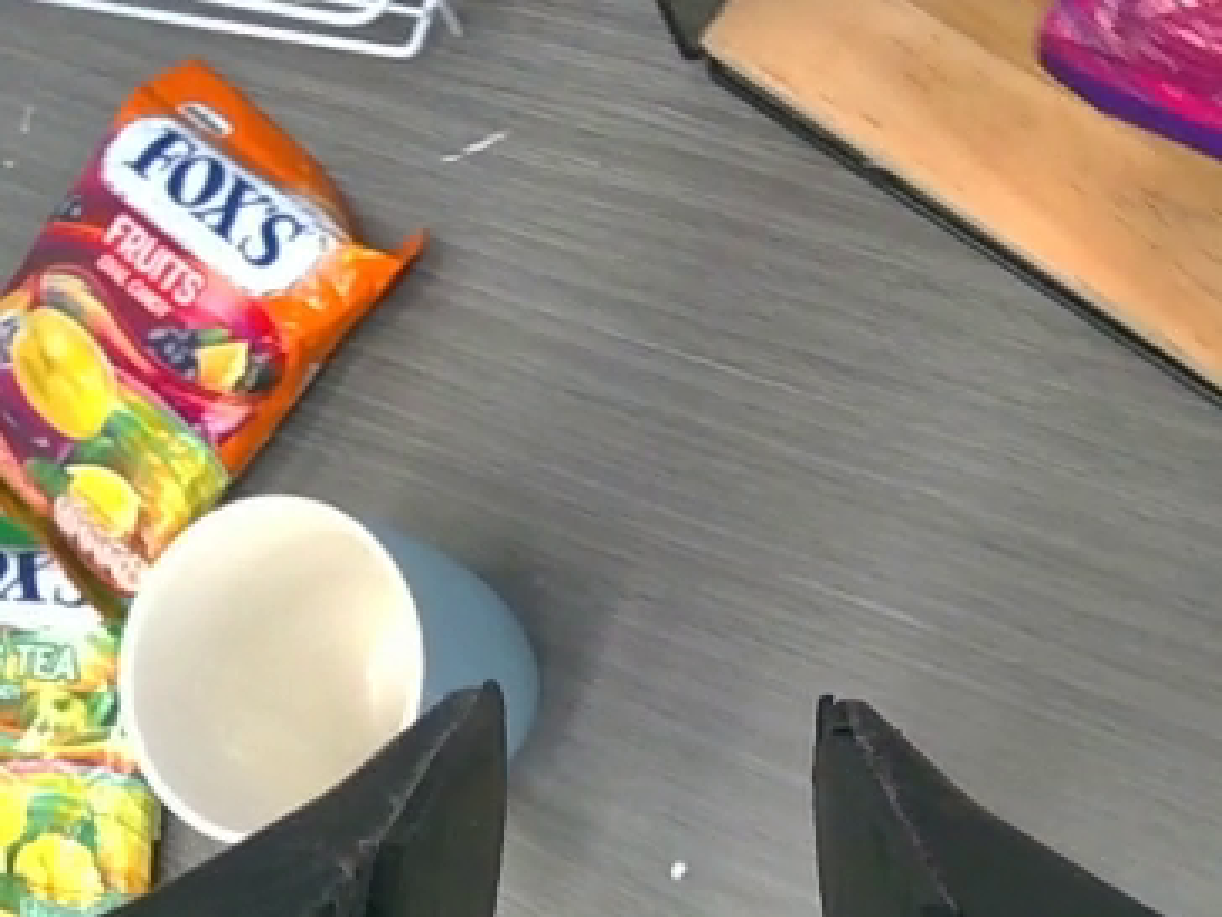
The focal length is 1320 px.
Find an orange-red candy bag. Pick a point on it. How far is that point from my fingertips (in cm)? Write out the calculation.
Where the fingertips would meet: at (651, 728), depth: about 14.9 cm
Orange-red candy bag: at (196, 277), depth: about 40.7 cm
Forward = object depth - fingertip depth = 40.7 - 14.9 = 25.8 cm
Right of the fingertips: about -14.6 cm
Down from the fingertips: about -10.9 cm
Distance = sqrt(forward^2 + right^2 + down^2) = sqrt(25.8^2 + (-14.6)^2 + (-10.9)^2) = 31.6 cm
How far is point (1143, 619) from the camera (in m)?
0.351
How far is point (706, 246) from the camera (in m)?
0.401
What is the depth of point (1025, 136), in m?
0.360
